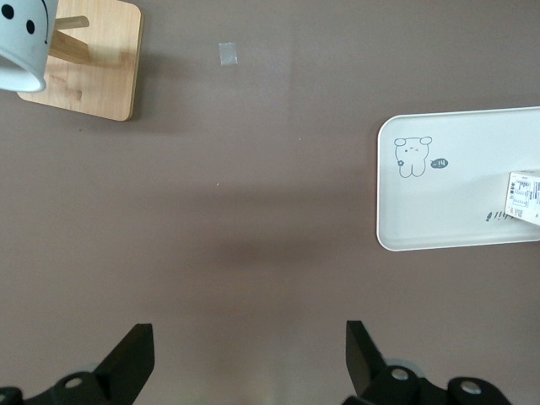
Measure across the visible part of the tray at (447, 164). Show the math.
True size ≈ 22.1 cm
Edges: (454, 112), (463, 246)
Size in the image = √((463 − 454)² + (246 − 112)²) = 134 px
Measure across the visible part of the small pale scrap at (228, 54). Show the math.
True size ≈ 3.0 cm
Edges: (227, 43), (229, 65)
Size in the image = √((229 − 227)² + (65 − 43)²) = 22 px
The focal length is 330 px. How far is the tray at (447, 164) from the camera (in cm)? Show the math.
Depth = focal length × true size ÷ size in the image = 330 × 22.1 ÷ 134 = 54.4 cm
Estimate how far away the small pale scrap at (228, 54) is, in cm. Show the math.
Depth = focal length × true size ÷ size in the image = 330 × 3.0 ÷ 22 = 45.0 cm
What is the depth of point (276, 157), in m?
0.507
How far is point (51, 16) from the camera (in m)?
0.246
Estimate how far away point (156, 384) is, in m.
0.598
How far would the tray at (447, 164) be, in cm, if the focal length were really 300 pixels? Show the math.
Depth = focal length × true size ÷ size in the image = 300 × 22.1 ÷ 134 = 49.5 cm
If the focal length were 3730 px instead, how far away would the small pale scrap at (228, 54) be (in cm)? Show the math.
Depth = focal length × true size ÷ size in the image = 3730 × 3.0 ÷ 22 = 508.6 cm
